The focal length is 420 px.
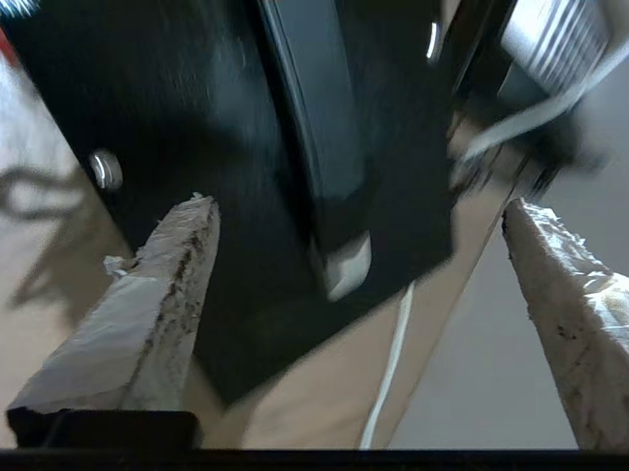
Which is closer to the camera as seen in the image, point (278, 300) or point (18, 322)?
point (278, 300)

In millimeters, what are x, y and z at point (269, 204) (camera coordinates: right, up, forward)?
(-18, 12, 169)

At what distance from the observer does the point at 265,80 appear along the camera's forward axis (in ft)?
0.48

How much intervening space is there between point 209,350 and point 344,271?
70 millimetres

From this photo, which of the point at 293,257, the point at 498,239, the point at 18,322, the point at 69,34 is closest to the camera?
the point at 69,34

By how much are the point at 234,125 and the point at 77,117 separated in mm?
48

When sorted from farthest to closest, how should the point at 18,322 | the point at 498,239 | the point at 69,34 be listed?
the point at 498,239 → the point at 18,322 → the point at 69,34

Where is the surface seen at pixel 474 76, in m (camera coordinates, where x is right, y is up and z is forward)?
(0.130, 0.130, 0.337)

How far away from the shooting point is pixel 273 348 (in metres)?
0.20

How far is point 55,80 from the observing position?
0.414 feet

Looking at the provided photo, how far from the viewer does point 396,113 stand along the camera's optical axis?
17.4 centimetres

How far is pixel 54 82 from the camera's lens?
0.13 metres

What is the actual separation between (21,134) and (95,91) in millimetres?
152

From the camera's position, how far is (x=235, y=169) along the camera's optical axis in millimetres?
154

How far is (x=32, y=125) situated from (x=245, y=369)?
0.614ft

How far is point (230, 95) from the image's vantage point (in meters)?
0.14

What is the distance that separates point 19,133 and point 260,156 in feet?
0.57

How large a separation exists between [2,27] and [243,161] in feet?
0.25

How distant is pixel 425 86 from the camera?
179 millimetres

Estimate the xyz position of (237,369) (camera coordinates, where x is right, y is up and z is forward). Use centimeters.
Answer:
(-3.6, -6.2, 19.7)

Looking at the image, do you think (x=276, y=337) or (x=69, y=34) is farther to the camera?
(x=276, y=337)

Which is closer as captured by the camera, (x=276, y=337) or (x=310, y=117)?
(x=310, y=117)

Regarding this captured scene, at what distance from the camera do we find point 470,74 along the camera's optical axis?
33.7 cm
